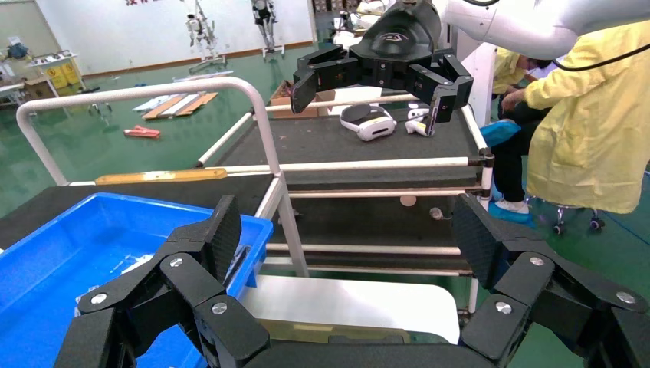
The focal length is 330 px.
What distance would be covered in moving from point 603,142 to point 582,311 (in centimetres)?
140.2

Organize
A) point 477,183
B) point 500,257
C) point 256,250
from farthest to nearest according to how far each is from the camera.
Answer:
point 477,183, point 256,250, point 500,257

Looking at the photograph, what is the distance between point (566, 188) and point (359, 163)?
0.843m

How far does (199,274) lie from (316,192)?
3.713 ft

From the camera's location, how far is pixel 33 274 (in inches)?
19.80

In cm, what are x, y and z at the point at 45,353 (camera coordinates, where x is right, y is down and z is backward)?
(-35.7, 21.1, -42.2)

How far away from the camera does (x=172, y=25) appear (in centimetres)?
537.4

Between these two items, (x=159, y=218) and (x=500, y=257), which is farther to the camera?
(x=159, y=218)

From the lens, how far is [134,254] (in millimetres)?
570

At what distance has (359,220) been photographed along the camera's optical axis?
1.541m

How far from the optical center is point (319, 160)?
4.267 feet

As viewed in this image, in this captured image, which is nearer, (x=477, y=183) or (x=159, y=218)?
(x=159, y=218)

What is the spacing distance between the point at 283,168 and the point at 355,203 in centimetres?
55.1

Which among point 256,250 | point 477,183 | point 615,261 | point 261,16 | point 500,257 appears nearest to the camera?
point 500,257

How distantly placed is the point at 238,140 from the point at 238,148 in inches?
3.84

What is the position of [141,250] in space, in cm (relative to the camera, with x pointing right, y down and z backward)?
(-32.2, 10.9, -58.0)

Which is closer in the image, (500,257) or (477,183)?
(500,257)

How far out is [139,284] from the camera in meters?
0.098

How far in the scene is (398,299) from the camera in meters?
0.742

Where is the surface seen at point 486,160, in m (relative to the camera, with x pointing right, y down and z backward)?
(0.506, -0.087, -1.047)

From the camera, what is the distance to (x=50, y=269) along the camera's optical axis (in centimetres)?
52.7

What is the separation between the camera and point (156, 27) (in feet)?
17.677

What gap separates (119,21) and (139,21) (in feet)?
1.075
